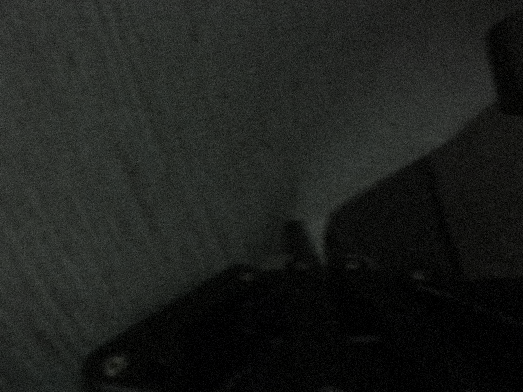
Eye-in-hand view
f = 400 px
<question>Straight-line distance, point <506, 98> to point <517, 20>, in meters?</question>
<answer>0.029</answer>
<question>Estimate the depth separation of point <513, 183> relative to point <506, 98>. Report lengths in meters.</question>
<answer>1.174</answer>
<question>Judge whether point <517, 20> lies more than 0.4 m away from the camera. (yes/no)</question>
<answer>No</answer>
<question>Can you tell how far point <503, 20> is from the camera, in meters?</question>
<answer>0.164</answer>
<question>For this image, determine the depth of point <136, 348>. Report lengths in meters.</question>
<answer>0.089</answer>
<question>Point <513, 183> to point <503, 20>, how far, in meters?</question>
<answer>1.369</answer>
